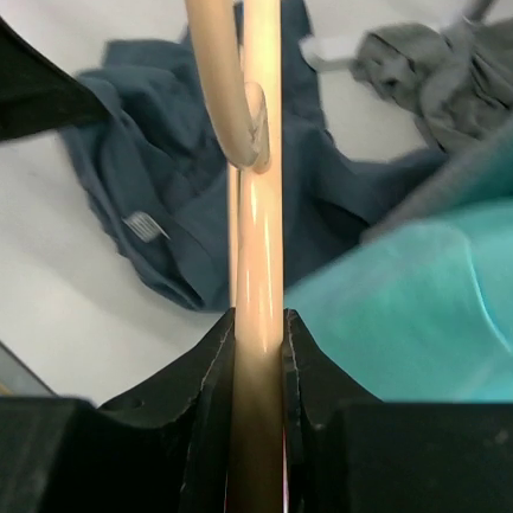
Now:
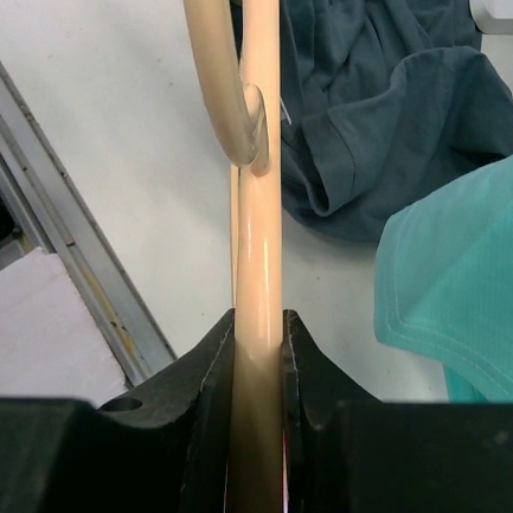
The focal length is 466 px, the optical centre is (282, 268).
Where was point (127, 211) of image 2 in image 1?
[23, 316]
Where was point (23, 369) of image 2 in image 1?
out of view
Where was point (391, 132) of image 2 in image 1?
hidden
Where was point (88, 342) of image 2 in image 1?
hidden
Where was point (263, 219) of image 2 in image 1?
moved
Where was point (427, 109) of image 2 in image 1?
hidden
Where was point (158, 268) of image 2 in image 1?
[69, 365]
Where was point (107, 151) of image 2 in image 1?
out of view
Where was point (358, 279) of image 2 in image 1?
hidden
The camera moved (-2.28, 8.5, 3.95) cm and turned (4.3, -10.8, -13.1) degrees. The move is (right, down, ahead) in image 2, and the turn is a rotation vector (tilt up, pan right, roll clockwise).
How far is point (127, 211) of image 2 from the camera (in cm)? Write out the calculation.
Same point in image 1: (23, 316)
Lens distortion: small
With the camera's turn undone = (23, 316) rotated by (-4.3, 10.8, 13.1) degrees = (119, 300)
Disparity in y = 300 − 211 = 89 px
Pixels from centre = 300 − 268 = 32 px
Depth = (focal length × move down − pixels from centre × move ahead) / disparity = (466 × 8.5 − 32 × 3.95) / 89 = (3961 − 126.4) / 89 = 3834.6 / 89 = 43.1 cm
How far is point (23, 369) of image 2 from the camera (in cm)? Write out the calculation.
Same point in image 1: out of view, so can't triangulate
Depth ≈ 38.7 cm
